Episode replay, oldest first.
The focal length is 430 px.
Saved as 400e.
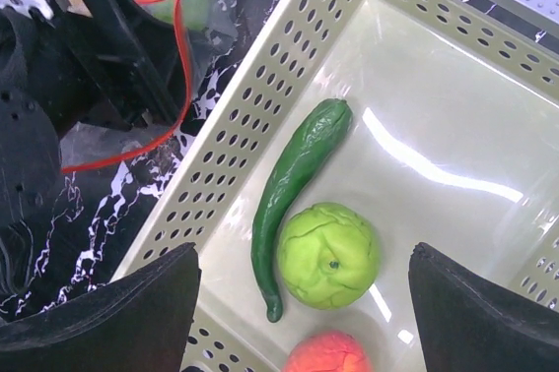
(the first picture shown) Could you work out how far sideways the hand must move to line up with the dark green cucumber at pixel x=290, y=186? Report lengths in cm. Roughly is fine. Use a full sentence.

With respect to the gripper tips, the lateral displacement of the dark green cucumber at pixel x=290, y=186 is 1 centimetre to the left.

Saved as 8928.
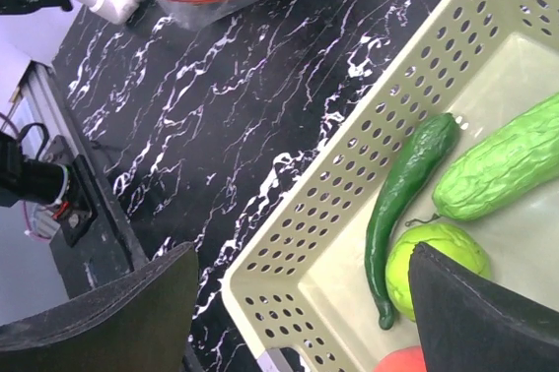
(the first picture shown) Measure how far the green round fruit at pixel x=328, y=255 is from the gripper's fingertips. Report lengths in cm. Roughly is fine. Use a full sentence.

From the fingertips, the distance to the green round fruit at pixel x=328, y=255 comes to 10 centimetres.

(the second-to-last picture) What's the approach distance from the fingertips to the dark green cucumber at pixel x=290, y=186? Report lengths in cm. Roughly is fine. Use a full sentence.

Projected onto the approach axis, the distance from the fingertips to the dark green cucumber at pixel x=290, y=186 comes to 11 centimetres.

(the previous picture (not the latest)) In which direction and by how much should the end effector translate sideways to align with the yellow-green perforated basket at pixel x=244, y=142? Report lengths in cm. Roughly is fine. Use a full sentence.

With respect to the gripper tips, the lateral displacement of the yellow-green perforated basket at pixel x=244, y=142 is 4 centimetres to the left.

